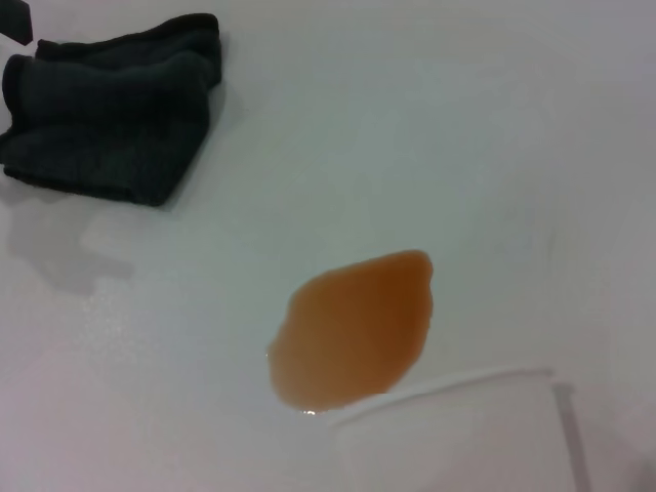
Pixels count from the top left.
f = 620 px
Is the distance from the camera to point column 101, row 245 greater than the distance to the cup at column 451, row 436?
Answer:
yes
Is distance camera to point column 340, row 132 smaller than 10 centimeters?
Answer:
no
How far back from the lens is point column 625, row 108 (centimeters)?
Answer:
~27.8 centimeters
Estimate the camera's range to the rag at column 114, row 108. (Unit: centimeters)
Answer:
~30.1 centimeters
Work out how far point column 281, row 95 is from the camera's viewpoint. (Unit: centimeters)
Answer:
~31.6 centimeters
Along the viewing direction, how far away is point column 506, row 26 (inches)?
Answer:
~12.2 inches
